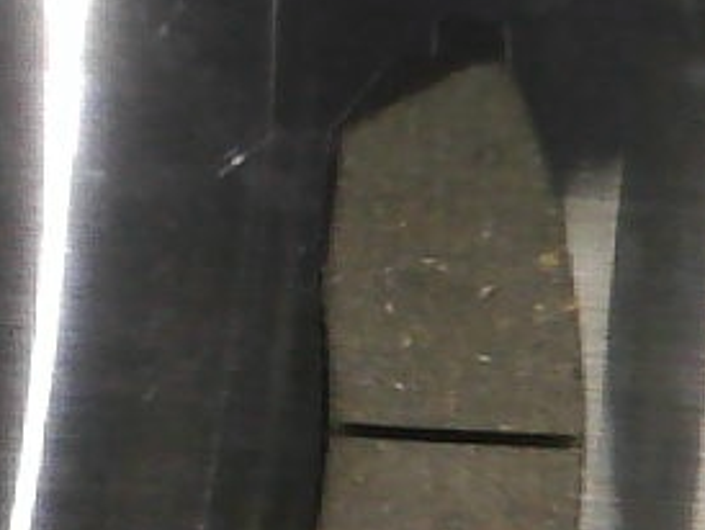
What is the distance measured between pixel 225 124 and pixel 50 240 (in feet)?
0.09

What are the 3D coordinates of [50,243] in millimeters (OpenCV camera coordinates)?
(-38, -3, 172)

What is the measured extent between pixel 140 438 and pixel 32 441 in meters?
0.01

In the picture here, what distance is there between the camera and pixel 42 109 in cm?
17.6

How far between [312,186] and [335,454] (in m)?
0.04

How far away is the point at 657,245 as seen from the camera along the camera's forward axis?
16.9 centimetres

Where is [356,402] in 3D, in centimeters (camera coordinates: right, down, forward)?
(0.1, 1.9, 17.4)

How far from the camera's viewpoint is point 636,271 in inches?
6.66

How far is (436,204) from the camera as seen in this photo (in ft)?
0.57

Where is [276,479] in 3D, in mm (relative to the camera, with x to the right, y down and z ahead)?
(-10, 28, 166)

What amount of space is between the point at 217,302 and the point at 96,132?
0.091ft

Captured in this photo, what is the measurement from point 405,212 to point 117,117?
0.04m

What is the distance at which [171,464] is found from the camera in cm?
16.6

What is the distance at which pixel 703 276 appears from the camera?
0.17 metres

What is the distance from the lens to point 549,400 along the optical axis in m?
0.17

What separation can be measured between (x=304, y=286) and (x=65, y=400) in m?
0.03

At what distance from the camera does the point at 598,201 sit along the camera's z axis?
0.561ft

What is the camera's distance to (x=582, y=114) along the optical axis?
17.3cm
